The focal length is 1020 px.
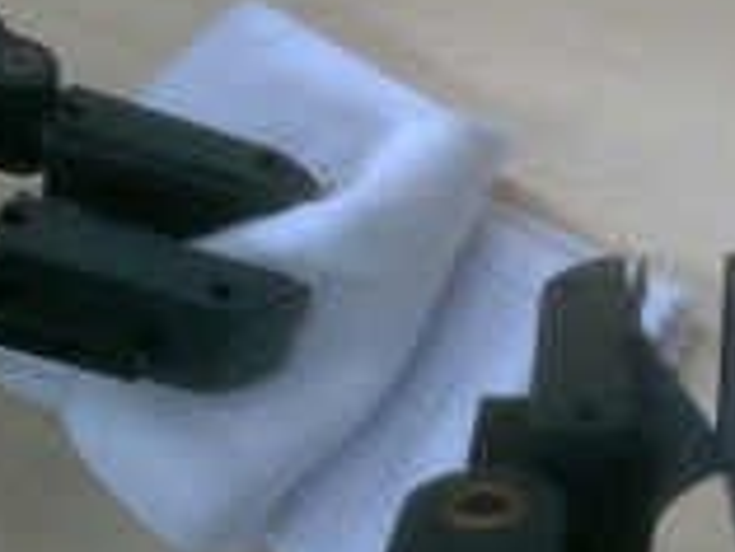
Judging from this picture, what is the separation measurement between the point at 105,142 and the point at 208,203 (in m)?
0.016

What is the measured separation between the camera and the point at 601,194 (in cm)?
18.0

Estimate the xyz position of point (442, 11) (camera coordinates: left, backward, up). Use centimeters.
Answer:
(-1.6, -21.3, 5.5)

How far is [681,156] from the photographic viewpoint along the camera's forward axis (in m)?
0.173

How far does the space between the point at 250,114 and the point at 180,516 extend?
0.089 m

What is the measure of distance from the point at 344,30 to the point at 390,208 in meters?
0.076

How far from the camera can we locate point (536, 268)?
183 mm

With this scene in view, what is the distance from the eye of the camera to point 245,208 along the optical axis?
159 millimetres

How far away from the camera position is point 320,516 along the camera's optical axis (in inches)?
7.55

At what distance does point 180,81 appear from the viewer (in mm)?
241

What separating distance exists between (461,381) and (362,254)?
0.035 m

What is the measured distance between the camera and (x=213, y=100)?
23.3cm

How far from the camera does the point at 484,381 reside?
181 mm

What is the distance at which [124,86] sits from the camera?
10.19 inches

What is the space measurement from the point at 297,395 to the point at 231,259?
0.034m

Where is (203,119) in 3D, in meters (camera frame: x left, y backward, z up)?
(0.034, -0.232, 0.034)

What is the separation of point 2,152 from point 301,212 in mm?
46

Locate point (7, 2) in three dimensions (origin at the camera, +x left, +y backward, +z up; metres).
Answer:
(0.093, -0.295, 0.073)
